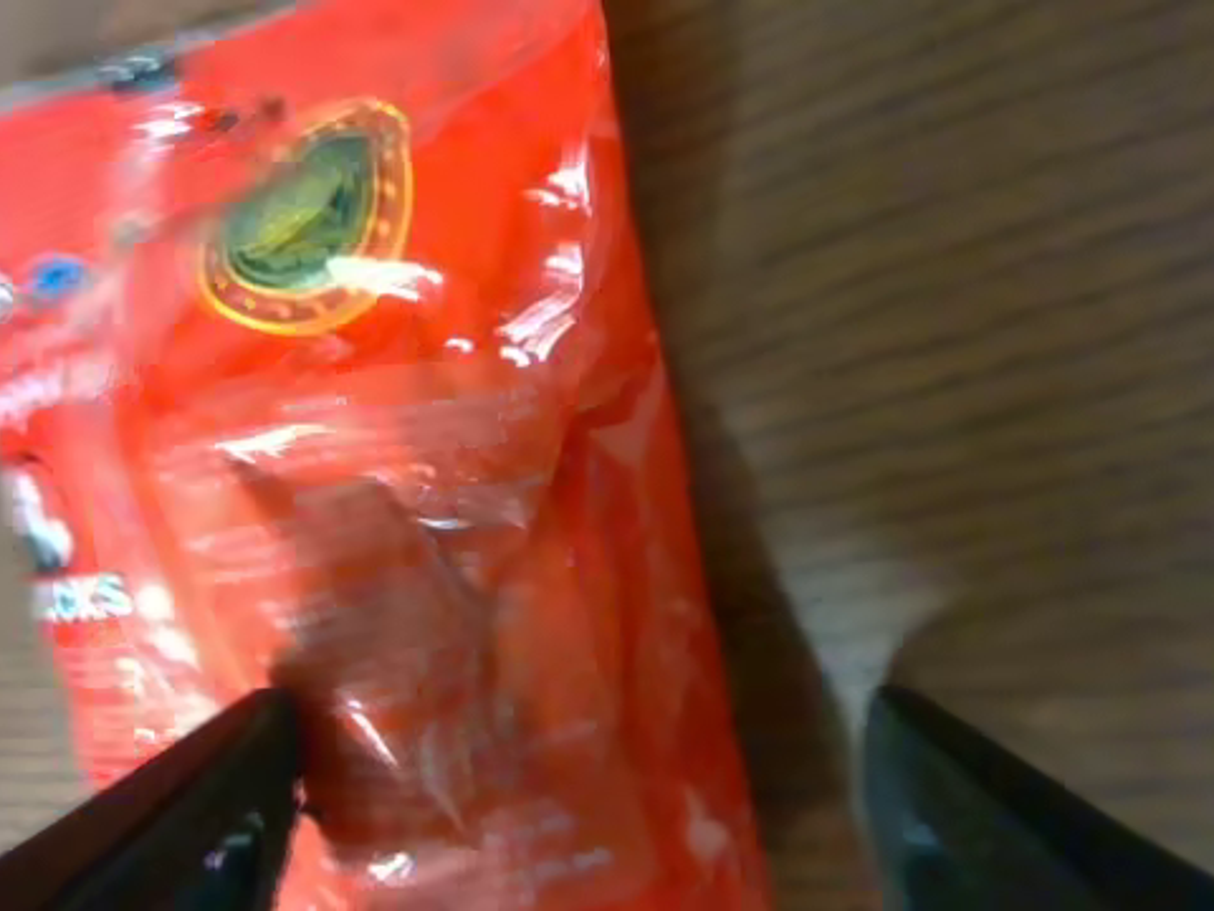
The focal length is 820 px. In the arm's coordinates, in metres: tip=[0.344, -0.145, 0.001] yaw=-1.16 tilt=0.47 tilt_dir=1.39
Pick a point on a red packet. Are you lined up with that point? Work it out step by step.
Red packet: at (378, 433)
Where the gripper would land: (569, 753)
Error right in the image ≈ -0.015 m
Error up in the image ≈ 0.038 m
Image right, in the arm's axes = (cos(yaw), sin(yaw)) = (cos(-1.16), sin(-1.16)) = (0.399, -0.917)
Image up, in the arm's axes = (-sin(yaw), cos(yaw)) = (0.917, 0.399)
Move = error right × image right + error up × image up = -0.015 × (0.399, -0.917) + 0.038 × (0.917, 0.399) = (0.029, 0.029) m
Goal = tip + move = (0.344, -0.145) + (0.029, 0.029) = (0.373, -0.116) m
Distance to move = √(0.029² + 0.029²) = 0.041 m
Lined up (within 0.02 m)? 0.041 ≥ 0.02, so no
